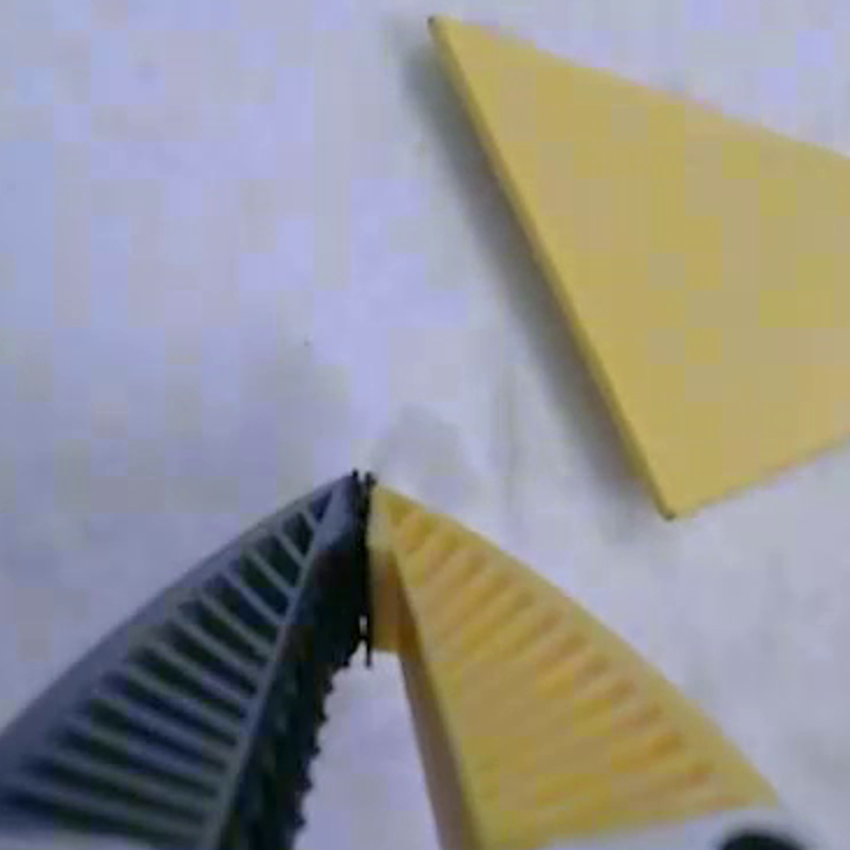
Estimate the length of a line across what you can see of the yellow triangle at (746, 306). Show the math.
Actual span: about 4.7 cm
Opposite edges: (676, 511), (803, 145)
Span in the image = sqrt((803 - 676)^2 + (511 - 145)^2) = 387 px
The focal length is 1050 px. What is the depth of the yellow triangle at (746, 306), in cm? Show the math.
Distance = focal length * actual span / span in the image = 1050 * 4.7 / 387 = 12.8 cm
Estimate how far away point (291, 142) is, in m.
0.139
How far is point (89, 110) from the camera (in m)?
0.140
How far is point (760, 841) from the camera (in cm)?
7.6
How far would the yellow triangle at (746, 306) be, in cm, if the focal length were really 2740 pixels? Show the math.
Distance = focal length * actual span / span in the image = 2740 * 4.7 / 387 = 33.3 cm
